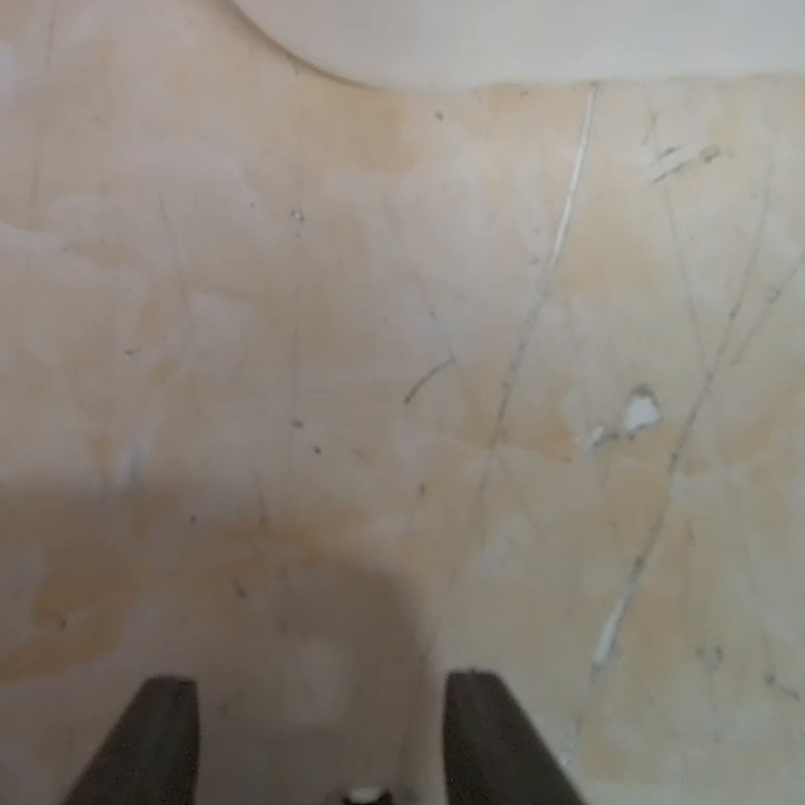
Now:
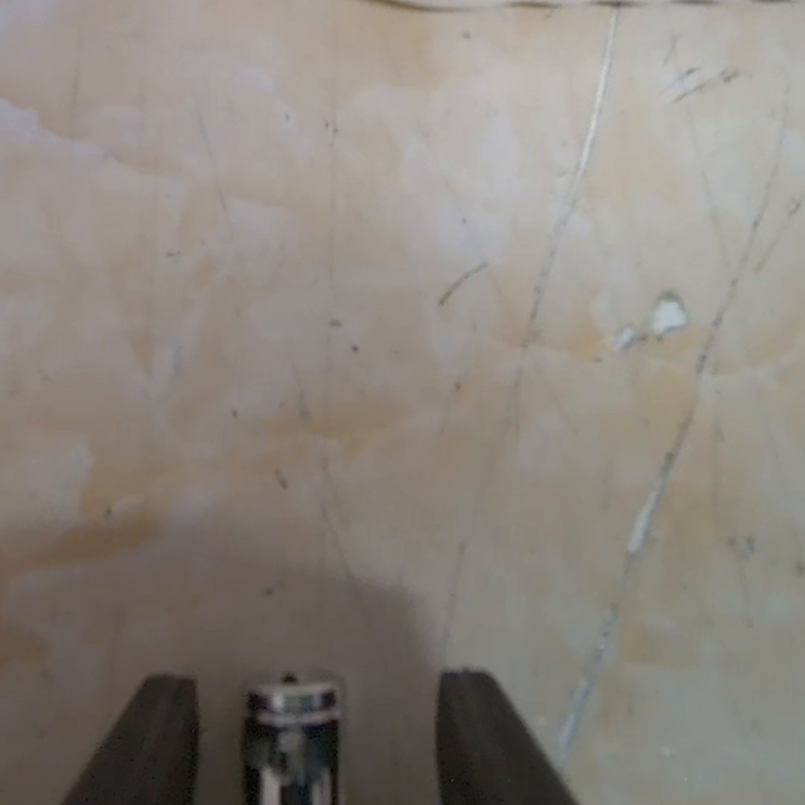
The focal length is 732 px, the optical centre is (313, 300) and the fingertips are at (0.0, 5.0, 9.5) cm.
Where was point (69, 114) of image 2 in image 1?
[29, 205]
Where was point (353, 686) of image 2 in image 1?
out of view
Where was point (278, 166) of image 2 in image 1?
[242, 258]
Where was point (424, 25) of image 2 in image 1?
[395, 105]
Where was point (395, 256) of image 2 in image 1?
[360, 351]
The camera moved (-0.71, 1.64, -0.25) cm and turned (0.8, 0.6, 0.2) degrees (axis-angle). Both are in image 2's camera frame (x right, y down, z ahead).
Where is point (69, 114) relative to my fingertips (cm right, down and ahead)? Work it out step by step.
Same point in image 1: (29, 205)
Lens distortion: small
Corrected for the turn = (29, 205) rotated by (-0.8, -0.6, -0.2) degrees = (20, 216)
Disparity in y = 216 − 114 = 102 px
Pixels from centre = 216 − 300 = -84 px
Depth = (focal length × move down − pixels from centre × move ahead) / disparity = (732 × 1.64 − (-84) × (-0.25)) / 102 = (1200.48 − 21) / 102 = 1179.48 / 102 = 11.6 cm
Right of the camera ≈ -3.9 cm
Down from the camera ≈ -2.8 cm
Offset = (right, down, depth) − fingertips = (-3.9, -2.8, 11.6) − (0.0, 5.0, 9.5) = (-3.9, -7.8, 2.1) cm
Is that point where the fingertips would close? no
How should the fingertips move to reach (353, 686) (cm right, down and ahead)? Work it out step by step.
Same point in image 1: out of view, so can't triangulate
Estimated depth ≈ 10.4 cm
Right of the camera ≈ 0.6 cm
Down from the camera ≈ 5.1 cm
Offset = (right, down, depth) − fingertips = (0.6, 5.1, 10.4) − (0.0, 5.0, 9.5) = (0.6, 0.1, 0.9) cm
Is that point where the fingertips would close? maybe
